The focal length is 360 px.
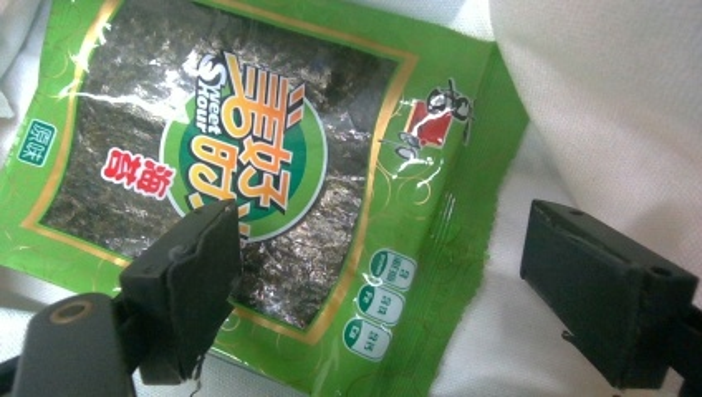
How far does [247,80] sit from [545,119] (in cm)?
9.1

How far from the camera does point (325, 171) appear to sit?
0.338 ft

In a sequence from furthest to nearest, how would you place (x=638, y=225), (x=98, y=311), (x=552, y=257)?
(x=638, y=225) > (x=552, y=257) > (x=98, y=311)

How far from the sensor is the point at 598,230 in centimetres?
7.4

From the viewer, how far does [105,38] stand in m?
0.108

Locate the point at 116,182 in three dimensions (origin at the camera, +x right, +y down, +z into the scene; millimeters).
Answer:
(-69, -5, 106)

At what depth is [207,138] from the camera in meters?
0.107

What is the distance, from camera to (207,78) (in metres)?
0.108

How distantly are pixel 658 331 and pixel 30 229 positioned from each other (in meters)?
0.153

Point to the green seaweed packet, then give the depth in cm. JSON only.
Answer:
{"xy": [240, 166], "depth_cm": 10.6}

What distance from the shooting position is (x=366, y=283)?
97mm

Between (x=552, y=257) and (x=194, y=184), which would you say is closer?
(x=552, y=257)

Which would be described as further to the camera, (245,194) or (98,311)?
(245,194)

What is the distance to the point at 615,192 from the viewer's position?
0.342 ft

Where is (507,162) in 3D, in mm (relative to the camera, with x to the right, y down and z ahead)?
(49, -11, 112)

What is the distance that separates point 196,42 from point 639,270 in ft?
0.401

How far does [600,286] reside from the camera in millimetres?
68

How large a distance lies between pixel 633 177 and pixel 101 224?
152mm
